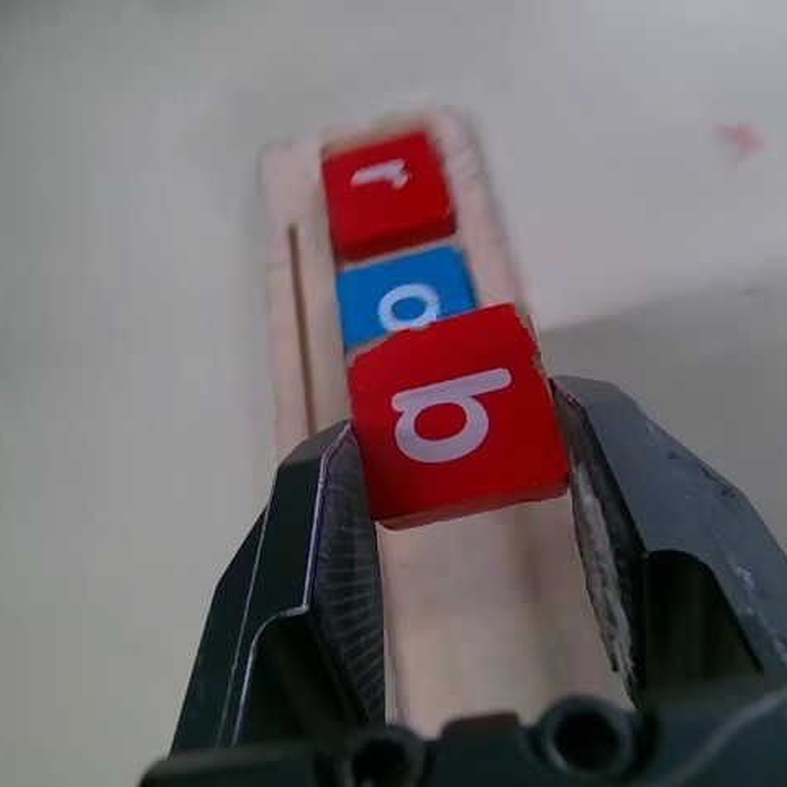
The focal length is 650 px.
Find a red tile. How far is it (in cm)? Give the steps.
Position in the image: (386, 187)
Endpoints: (329, 212), (444, 180)
Span in the image = √((444 - 329)² + (212 - 180)²) = 119 px
Physical span ≈ 3.0 cm
Distance = focal length × physical span / span in the image = 650 × 3.0 / 119 = 16.4 cm
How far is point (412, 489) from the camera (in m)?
0.094
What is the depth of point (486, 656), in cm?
11.9
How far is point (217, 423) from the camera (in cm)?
14.6
